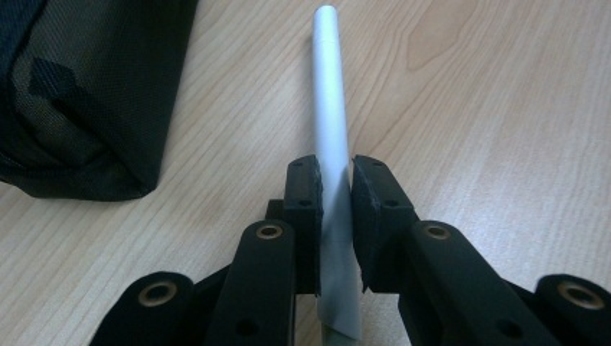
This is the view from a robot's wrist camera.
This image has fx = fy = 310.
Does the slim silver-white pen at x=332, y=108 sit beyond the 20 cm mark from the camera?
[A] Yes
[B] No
[B] No
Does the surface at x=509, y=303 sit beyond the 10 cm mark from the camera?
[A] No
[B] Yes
[A] No
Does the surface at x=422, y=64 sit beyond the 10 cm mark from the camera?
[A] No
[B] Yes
[B] Yes
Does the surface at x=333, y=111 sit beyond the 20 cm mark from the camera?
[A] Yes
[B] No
[B] No
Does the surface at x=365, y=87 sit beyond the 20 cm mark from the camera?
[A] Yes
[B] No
[B] No
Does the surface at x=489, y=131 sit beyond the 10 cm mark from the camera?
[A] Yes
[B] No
[A] Yes
